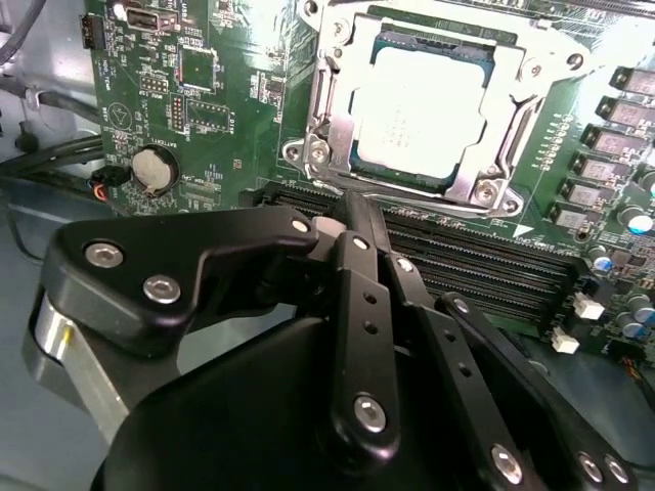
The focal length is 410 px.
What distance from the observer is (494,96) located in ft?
0.468

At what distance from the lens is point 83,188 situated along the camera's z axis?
0.232m

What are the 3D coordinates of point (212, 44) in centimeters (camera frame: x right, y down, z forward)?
(-4.6, -8.0, 16.2)

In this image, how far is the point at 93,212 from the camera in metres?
0.228

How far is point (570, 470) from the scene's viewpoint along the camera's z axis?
7.4 centimetres

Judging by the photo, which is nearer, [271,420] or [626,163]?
[271,420]

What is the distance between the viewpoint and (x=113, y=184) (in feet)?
0.638

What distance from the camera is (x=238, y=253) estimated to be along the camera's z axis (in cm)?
9.3

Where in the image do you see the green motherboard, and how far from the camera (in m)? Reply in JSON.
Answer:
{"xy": [220, 97], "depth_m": 0.172}

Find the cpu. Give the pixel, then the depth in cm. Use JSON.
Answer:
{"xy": [419, 105], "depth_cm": 14.9}

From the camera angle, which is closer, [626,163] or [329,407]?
[329,407]

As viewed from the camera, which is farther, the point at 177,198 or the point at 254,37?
the point at 177,198

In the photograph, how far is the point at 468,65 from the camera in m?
0.140

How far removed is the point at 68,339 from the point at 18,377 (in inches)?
3.75

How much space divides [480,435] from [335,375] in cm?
2.6

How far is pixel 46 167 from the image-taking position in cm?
22.1

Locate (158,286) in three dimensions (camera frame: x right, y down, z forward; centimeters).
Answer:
(-3.0, 0.8, 7.2)

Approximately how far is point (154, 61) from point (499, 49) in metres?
0.137

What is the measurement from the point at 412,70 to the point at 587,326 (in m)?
0.127
